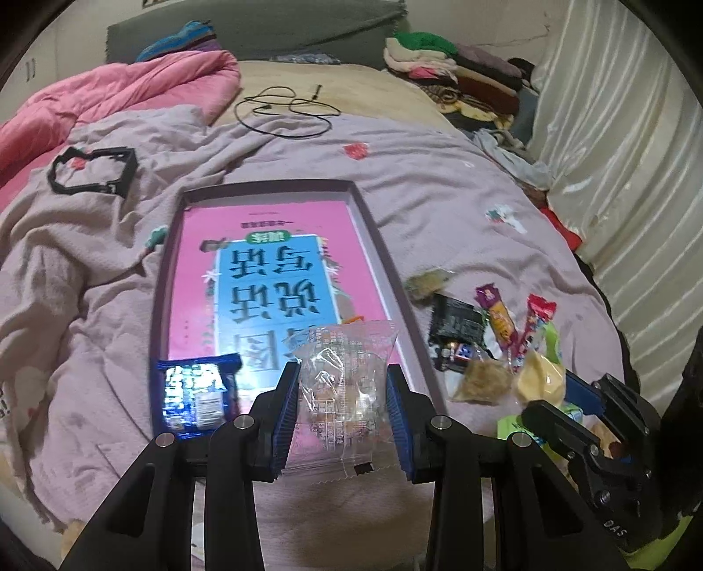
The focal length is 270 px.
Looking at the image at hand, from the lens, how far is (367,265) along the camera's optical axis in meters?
0.30

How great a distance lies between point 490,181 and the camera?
497 millimetres

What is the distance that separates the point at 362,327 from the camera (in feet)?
0.42

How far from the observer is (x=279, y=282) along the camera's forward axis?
263mm

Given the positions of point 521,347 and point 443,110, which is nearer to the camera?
point 521,347

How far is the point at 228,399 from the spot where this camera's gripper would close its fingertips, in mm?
104

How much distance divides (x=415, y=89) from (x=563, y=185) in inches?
40.10

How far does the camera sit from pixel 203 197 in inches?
11.44

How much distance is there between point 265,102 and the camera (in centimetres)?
59.4

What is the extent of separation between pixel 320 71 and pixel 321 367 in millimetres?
1483

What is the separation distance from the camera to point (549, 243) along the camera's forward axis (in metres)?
0.41

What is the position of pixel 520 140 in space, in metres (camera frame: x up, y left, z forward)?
(1.072, -1.173, 1.298)

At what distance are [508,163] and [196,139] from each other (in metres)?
1.43

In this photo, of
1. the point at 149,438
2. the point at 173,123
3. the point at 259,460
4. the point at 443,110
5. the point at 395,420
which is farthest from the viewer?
the point at 443,110

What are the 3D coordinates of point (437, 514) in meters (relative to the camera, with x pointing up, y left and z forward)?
(-0.050, -0.021, 0.046)

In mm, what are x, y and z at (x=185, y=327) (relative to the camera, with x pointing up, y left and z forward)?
(-25, 148, 219)

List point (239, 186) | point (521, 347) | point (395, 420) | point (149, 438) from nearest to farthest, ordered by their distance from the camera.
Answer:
point (395, 420), point (149, 438), point (521, 347), point (239, 186)

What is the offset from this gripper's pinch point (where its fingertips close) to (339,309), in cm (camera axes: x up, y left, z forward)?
(2.6, 0.6, 13.0)

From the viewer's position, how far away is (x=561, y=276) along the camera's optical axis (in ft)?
1.15

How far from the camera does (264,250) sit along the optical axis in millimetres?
283

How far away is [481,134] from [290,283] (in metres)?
1.64

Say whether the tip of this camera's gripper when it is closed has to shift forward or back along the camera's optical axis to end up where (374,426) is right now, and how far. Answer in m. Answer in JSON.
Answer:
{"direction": "back", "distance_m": 0.025}

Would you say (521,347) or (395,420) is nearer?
(395,420)

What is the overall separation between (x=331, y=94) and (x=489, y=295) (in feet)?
2.82

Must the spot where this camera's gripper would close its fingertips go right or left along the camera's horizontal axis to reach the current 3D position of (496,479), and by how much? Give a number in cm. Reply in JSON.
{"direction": "right", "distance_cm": 4.7}

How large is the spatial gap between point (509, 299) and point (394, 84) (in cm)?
131.3

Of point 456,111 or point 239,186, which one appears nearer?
point 239,186
